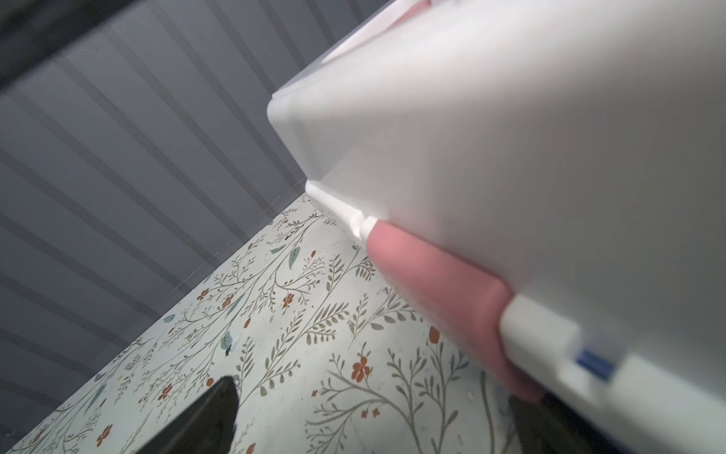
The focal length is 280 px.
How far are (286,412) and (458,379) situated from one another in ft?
0.35

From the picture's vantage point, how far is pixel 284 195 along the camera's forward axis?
0.47 meters

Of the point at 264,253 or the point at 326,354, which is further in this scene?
the point at 264,253

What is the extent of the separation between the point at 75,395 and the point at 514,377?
1.772ft

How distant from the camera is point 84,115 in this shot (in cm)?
34.6

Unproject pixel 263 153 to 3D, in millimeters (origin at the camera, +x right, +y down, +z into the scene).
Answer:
(-150, -103, 435)

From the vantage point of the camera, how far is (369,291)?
20.2 cm

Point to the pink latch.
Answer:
(443, 310)

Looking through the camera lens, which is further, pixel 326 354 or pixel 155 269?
pixel 155 269

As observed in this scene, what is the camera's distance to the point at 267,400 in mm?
187

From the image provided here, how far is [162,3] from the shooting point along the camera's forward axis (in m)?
0.34

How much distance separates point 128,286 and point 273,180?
9.76 inches

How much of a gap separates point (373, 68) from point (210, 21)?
42.1cm

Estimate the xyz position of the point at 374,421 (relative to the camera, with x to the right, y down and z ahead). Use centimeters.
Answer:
(0.6, 9.0, 13.7)

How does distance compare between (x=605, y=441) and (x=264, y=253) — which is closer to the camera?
(x=605, y=441)

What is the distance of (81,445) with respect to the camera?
11.10 inches

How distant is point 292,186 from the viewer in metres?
0.47

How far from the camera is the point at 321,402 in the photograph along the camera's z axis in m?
0.16
